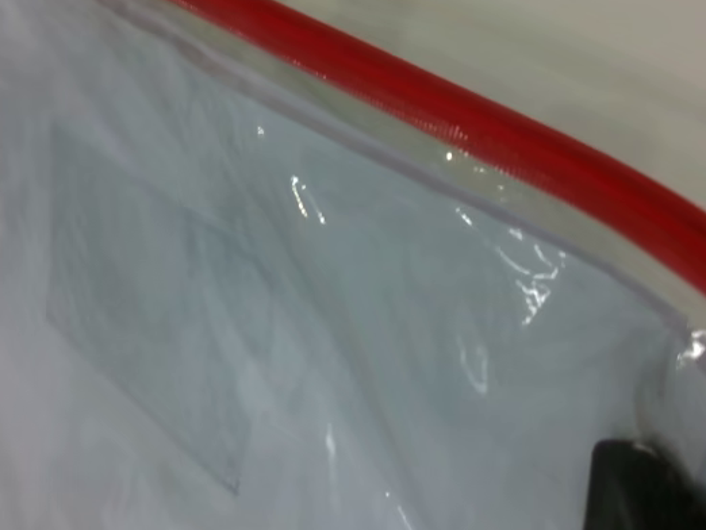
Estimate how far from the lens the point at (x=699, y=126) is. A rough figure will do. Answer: 27 centimetres
